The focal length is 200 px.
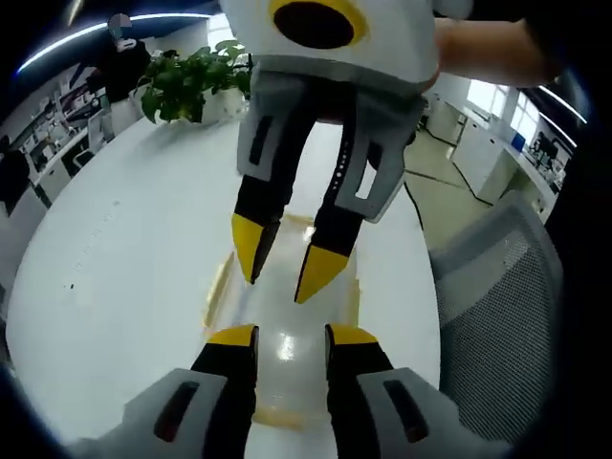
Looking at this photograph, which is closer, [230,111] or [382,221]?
[382,221]

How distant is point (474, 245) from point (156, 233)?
1.569 ft

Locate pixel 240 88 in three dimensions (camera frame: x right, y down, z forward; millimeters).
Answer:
(-177, -417, 464)

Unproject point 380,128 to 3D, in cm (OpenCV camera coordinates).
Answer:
(3.6, -4.7, 7.8)

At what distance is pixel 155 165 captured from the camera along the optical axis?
39.4 cm

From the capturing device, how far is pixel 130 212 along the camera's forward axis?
0.961ft

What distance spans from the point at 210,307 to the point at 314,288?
0.484 ft

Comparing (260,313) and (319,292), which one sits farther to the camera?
(319,292)

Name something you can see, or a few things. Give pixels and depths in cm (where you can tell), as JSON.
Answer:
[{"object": "clear container", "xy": [282, 325]}, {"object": "grey mesh chair", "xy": [506, 316]}, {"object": "white table", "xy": [124, 239]}, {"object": "potted plant", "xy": [192, 84], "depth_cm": 36.4}]

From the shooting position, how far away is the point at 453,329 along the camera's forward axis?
0.649ft

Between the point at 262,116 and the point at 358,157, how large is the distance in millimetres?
54

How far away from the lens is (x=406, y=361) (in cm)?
17.0

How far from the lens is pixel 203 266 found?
238 mm

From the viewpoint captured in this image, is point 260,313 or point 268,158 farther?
point 260,313

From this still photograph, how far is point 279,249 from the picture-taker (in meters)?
0.262

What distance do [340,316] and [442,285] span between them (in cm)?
17.4

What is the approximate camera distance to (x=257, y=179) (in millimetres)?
107

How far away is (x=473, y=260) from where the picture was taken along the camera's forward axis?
203 millimetres
